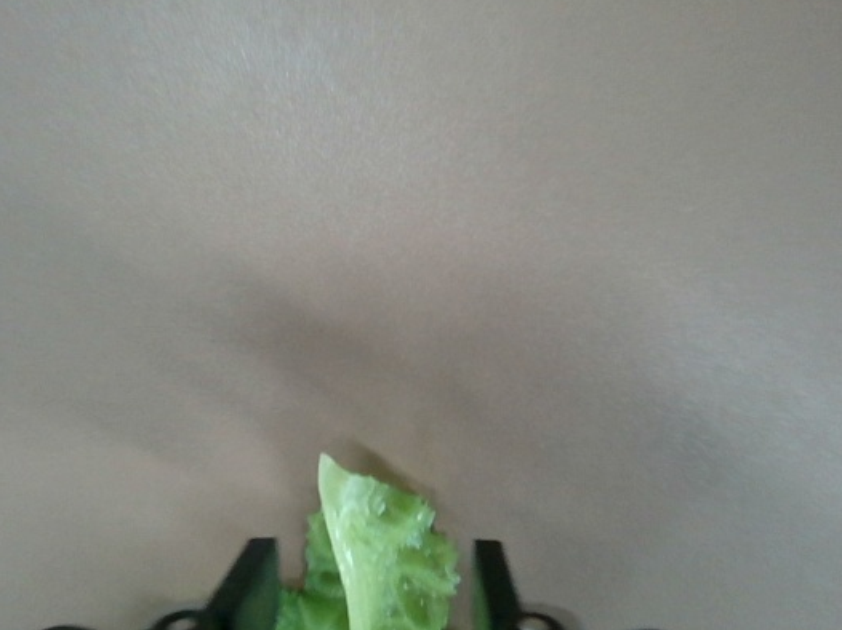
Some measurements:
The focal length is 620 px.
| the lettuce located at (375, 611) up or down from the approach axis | down |
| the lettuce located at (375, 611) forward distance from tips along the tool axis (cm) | 4 |
